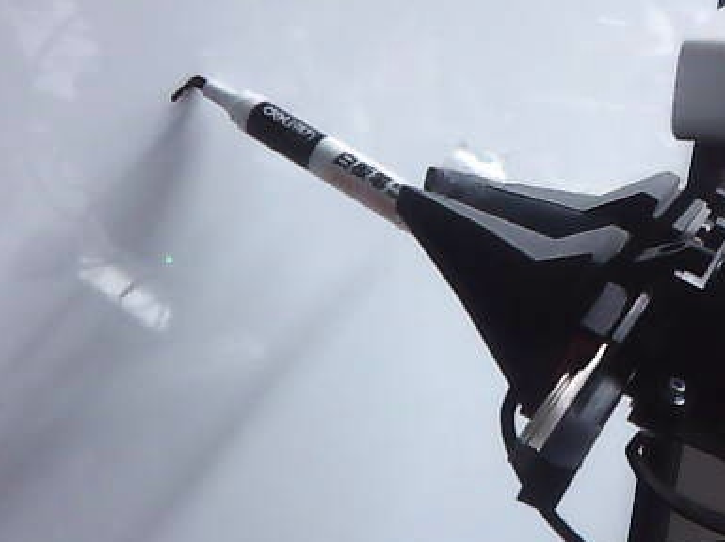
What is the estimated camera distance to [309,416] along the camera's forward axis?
1.354 feet

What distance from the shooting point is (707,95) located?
0.20 meters

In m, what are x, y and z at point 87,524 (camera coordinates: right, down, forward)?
(-0.110, 0.102, 0.356)

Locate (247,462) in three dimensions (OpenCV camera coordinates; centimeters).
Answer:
(-5.2, 8.8, 39.8)

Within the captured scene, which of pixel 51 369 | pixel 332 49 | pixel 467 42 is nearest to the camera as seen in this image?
pixel 51 369

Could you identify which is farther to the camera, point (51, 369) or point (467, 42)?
point (467, 42)

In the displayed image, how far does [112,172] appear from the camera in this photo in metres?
0.32

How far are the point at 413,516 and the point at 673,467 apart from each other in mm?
260

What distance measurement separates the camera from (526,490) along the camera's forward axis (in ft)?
0.67

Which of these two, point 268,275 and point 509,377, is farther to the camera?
point 268,275

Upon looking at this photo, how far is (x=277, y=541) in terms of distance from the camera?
0.42m

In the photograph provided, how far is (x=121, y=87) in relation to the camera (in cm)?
31.3

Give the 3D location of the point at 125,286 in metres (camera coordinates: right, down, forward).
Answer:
(-0.089, 0.006, 0.336)

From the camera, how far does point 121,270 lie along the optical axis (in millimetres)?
333

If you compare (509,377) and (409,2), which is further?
(409,2)

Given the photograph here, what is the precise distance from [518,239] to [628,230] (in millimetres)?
35

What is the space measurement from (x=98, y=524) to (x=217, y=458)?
0.05m

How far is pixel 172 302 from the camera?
35.0cm

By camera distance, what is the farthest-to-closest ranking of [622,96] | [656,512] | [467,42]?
[656,512] → [622,96] → [467,42]

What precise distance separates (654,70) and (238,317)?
295 millimetres

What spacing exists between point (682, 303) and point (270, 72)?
0.621ft

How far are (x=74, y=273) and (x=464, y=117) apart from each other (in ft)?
0.64

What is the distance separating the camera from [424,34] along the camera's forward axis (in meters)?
0.39
